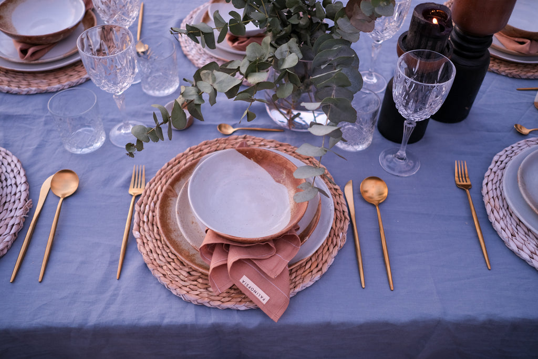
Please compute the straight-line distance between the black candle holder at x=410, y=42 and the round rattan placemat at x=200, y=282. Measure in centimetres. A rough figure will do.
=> About 56cm
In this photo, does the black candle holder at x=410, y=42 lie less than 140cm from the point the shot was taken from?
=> Yes
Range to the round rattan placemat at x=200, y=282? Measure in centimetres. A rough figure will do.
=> About 89cm
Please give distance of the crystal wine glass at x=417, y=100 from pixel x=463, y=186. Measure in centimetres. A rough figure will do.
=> About 20cm
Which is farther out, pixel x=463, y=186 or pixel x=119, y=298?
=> Pixel x=463, y=186
